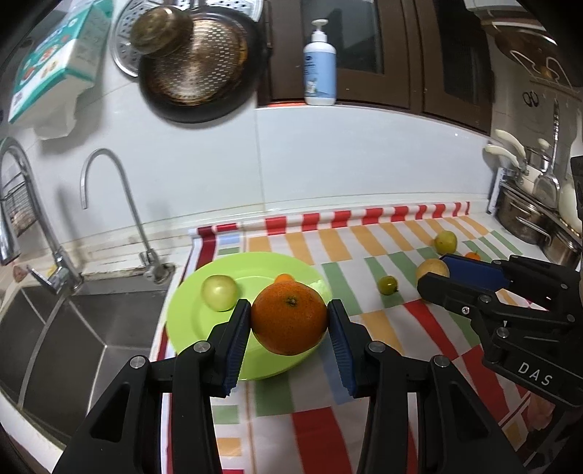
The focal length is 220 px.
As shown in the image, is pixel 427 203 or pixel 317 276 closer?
pixel 317 276

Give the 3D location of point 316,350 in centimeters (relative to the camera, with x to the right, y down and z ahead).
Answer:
(3.2, 11.8, 23.7)

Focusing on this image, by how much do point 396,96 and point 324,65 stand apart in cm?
21.5

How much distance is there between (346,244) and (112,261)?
524mm

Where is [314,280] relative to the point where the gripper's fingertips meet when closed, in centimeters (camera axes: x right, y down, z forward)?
(3.7, 1.1, 18.2)

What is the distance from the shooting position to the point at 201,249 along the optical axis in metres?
0.426

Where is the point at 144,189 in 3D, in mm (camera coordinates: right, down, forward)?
(-290, -119, 373)

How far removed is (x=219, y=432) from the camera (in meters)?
0.155

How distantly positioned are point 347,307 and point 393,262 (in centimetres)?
13.8

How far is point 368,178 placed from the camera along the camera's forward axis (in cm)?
44.0

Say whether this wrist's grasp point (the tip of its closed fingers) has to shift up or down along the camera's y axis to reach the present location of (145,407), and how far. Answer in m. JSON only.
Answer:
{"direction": "down", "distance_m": 0.016}

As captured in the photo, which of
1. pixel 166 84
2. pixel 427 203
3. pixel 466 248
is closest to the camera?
pixel 166 84

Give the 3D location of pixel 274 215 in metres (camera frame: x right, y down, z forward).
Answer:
(-0.029, -0.064, 0.435)

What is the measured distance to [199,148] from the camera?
13.96 inches

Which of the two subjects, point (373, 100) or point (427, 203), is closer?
point (373, 100)

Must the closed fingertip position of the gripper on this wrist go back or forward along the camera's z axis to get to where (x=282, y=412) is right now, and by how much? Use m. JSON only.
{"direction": "forward", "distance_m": 0.046}

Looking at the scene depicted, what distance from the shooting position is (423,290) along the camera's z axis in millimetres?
122

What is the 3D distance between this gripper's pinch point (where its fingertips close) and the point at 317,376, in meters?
0.132

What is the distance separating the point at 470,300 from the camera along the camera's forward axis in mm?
90

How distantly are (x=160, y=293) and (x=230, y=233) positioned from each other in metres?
0.182

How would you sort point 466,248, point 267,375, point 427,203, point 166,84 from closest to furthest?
point 267,375
point 166,84
point 466,248
point 427,203

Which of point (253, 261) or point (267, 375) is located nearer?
point (267, 375)

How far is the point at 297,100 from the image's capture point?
0.389 m

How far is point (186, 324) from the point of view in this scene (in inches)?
10.03

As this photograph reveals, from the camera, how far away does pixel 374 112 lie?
35.7 centimetres

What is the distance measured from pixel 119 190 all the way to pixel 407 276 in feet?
1.885

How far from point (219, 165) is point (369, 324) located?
360 millimetres
